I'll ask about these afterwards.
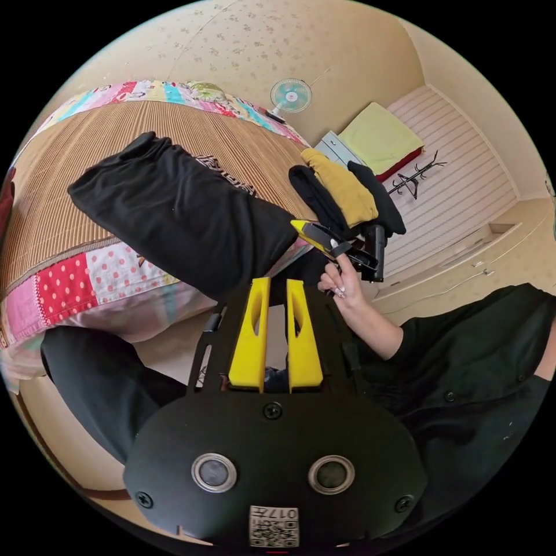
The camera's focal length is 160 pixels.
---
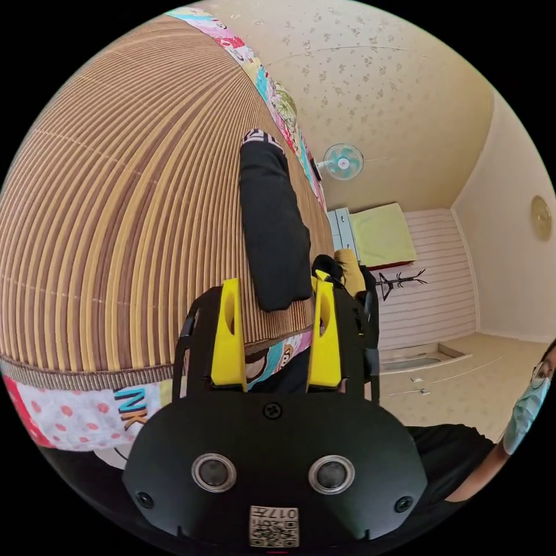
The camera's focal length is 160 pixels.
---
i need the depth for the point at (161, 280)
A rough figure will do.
It's 0.12 m away.
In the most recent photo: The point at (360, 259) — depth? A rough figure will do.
The depth is 2.22 m.
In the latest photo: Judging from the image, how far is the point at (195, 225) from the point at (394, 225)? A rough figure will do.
Looks like 2.78 m.
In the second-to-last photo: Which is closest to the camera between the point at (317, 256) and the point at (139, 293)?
That's the point at (139, 293).
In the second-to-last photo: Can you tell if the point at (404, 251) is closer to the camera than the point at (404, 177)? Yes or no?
No
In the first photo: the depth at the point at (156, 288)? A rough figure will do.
Looks like 0.25 m.
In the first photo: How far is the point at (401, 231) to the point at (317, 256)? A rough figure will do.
approx 0.49 m
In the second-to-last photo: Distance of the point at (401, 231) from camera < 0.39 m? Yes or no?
No
